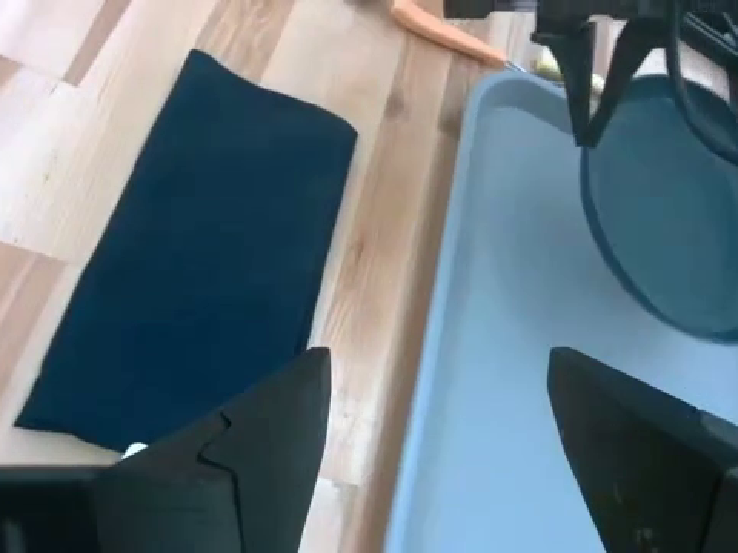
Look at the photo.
If you ran np.flipud on the photo, which side would the dark navy napkin at pixel (194, 248) appear on, left or right?
=> left
If I pad the canvas so the tray at pixel (515, 386) ends up centred, which side needs no padding, left or right?
=> left
